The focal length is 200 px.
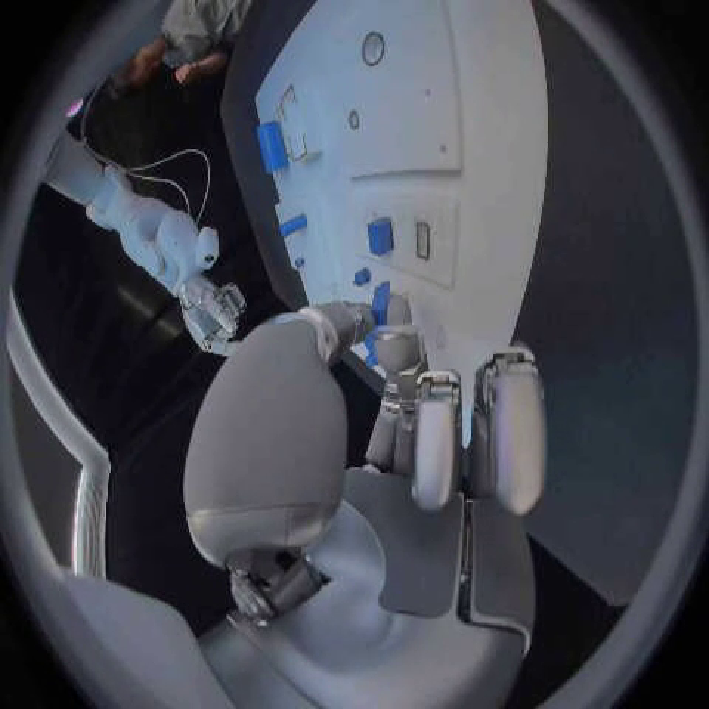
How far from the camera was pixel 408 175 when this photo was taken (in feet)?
0.402

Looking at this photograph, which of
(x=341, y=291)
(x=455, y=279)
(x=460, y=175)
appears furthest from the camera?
(x=341, y=291)

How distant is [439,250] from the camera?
13.4cm

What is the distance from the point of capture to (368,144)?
0.409ft

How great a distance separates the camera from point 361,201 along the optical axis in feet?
0.551

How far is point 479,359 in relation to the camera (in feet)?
0.504

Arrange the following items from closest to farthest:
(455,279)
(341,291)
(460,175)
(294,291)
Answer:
(460,175) → (455,279) → (341,291) → (294,291)

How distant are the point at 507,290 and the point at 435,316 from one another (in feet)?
0.232

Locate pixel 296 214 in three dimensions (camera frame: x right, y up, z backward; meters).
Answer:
(-0.093, 0.172, -0.272)

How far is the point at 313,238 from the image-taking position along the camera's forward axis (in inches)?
10.46

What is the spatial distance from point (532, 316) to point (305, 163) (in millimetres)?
266

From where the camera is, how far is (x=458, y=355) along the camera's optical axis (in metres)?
0.171

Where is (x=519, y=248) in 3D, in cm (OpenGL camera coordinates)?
(9.8, 5.1, -9.1)

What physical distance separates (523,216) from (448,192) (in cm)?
5.0

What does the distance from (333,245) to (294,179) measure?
0.102 m

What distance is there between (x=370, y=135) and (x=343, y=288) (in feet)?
0.560

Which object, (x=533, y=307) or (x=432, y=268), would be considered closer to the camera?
(x=533, y=307)

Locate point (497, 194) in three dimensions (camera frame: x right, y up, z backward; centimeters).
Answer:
(8.3, 7.6, -8.7)

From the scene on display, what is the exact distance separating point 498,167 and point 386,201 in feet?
0.299

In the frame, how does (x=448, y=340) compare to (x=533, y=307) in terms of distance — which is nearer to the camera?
(x=533, y=307)

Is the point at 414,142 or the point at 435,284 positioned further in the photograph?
the point at 435,284

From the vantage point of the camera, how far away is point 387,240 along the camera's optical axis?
158mm

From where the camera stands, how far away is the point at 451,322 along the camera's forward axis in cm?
16.1
